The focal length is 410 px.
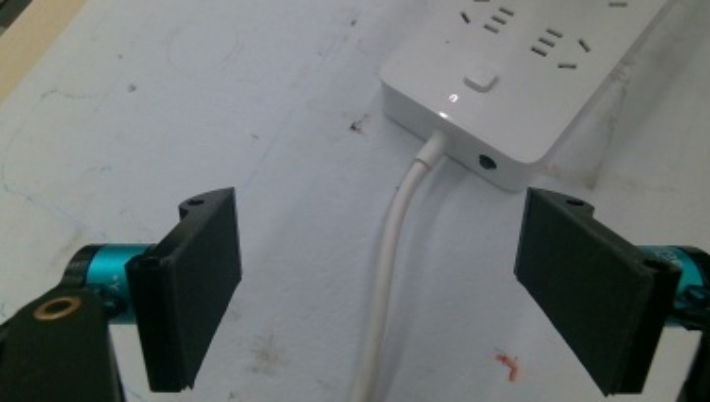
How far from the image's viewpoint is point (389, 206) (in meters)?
0.20

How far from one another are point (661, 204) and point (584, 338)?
13.7 centimetres

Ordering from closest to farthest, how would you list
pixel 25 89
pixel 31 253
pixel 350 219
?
pixel 350 219 → pixel 31 253 → pixel 25 89

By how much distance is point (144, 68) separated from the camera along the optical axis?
0.27 m

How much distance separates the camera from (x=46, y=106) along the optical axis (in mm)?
271

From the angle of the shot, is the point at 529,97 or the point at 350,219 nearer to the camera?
the point at 529,97

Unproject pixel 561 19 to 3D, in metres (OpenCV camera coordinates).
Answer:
(0.097, -0.085, 0.197)

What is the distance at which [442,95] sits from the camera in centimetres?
19.0

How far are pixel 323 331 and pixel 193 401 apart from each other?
0.223 ft

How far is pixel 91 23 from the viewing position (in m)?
0.29

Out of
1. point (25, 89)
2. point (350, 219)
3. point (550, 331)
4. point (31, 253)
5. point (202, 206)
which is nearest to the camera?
point (202, 206)

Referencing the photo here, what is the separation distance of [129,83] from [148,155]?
0.06m

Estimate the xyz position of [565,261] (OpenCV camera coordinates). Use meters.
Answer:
(0.047, 0.013, 0.092)

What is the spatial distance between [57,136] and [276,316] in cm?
19.5

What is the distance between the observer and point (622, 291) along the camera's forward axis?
75mm

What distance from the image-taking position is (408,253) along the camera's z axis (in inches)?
7.66

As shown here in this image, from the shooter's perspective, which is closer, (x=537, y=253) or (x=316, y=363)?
(x=537, y=253)

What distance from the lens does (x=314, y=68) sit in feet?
0.81

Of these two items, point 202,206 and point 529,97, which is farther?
point 529,97

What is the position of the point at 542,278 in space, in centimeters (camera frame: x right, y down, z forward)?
(4.7, 1.9, 10.3)

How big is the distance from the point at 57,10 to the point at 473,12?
0.33 metres

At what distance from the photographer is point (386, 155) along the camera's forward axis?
0.22m

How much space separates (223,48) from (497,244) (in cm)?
20.6
